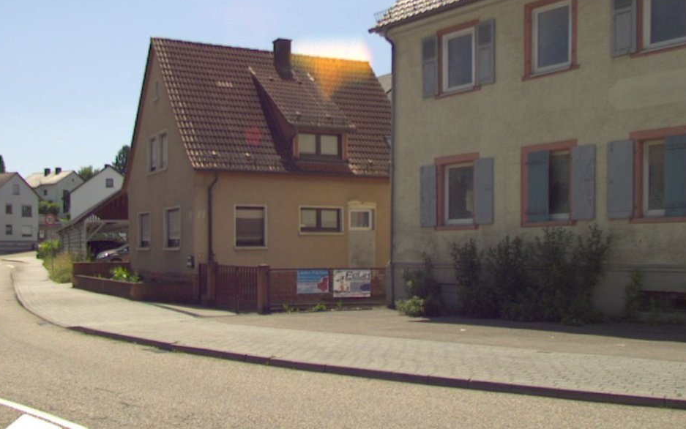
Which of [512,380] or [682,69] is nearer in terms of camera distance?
[512,380]

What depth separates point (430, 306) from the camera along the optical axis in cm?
1676

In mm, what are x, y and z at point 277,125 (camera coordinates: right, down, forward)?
(-2344, -3065, 25981)

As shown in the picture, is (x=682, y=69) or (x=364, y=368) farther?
(x=682, y=69)

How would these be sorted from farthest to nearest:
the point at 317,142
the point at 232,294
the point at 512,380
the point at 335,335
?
the point at 317,142 → the point at 232,294 → the point at 335,335 → the point at 512,380

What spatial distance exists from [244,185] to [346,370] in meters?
14.9

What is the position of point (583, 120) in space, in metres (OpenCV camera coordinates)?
(4.87, -1.86, 15.89)

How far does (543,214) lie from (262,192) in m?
10.5

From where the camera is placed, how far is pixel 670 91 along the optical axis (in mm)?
14714

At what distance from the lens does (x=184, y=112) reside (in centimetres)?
2448

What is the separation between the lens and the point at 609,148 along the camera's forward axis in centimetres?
1542

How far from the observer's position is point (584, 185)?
51.8ft

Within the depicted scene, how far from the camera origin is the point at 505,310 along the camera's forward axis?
1575cm

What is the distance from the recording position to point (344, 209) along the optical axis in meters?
25.8

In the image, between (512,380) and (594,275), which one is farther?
(594,275)

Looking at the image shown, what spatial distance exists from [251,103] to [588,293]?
48.2ft

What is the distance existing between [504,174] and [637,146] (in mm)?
2907

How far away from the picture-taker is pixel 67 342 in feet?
44.1

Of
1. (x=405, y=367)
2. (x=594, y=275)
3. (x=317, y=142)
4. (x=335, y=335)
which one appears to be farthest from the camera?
(x=317, y=142)

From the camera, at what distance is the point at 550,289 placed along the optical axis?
51.0 feet

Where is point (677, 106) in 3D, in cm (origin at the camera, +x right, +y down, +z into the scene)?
(615, -193, 1462)

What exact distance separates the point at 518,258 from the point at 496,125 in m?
3.07

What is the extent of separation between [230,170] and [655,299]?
1307 cm
